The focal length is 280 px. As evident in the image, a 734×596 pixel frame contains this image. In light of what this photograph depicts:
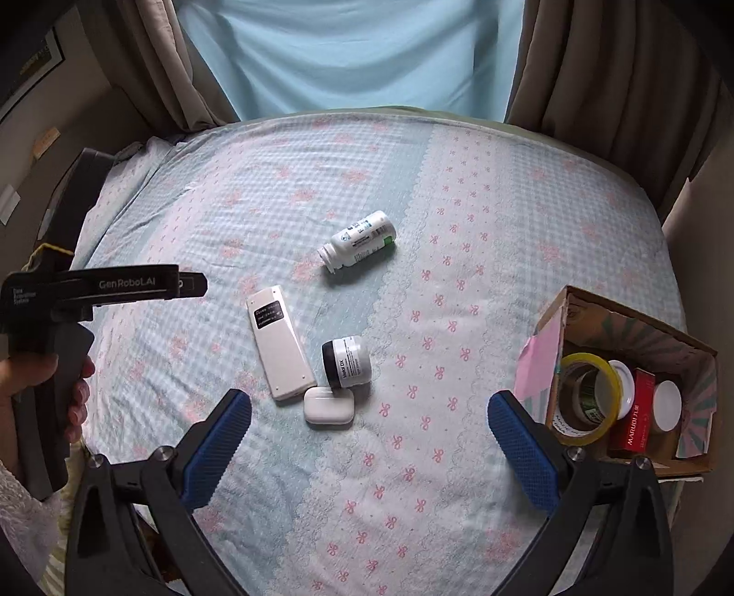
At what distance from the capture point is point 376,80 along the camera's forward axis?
71.0 centimetres

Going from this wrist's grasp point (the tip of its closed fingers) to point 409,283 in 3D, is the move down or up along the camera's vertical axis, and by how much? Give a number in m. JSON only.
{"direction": "up", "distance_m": 0.077}

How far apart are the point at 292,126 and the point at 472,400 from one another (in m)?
0.757

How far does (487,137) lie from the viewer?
491mm

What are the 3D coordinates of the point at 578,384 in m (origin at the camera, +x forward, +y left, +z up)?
(0.260, -0.254, -0.085)

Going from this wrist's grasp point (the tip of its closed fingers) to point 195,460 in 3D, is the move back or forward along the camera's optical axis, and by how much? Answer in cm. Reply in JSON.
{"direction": "back", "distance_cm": 6.4}

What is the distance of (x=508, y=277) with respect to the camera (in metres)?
0.351

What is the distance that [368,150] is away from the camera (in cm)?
52.0

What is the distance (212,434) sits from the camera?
0.078 meters

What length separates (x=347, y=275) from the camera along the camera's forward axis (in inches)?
15.46

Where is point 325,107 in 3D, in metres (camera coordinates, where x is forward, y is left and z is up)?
(0.855, 0.159, 0.790)

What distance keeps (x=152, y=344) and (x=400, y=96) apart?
1.001 m

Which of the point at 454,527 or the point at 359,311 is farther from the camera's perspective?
the point at 359,311

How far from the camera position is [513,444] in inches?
3.37

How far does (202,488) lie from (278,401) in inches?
10.72

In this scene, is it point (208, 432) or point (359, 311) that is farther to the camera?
point (359, 311)

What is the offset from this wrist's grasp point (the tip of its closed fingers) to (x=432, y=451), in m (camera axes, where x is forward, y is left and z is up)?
(0.148, -0.071, -0.116)

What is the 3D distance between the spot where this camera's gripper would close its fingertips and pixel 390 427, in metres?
0.194

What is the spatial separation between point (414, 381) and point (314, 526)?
0.212 m

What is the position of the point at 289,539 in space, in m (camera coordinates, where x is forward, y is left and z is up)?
(0.239, 0.091, -0.263)

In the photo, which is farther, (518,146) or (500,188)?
(518,146)

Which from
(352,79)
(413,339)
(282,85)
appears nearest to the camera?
(413,339)

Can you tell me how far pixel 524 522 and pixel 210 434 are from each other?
329mm

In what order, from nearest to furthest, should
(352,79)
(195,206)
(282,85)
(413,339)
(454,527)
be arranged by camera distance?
(454,527), (413,339), (195,206), (352,79), (282,85)

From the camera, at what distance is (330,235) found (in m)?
0.426

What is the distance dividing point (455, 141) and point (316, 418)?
58.1 centimetres

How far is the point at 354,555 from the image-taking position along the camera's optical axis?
22.5cm
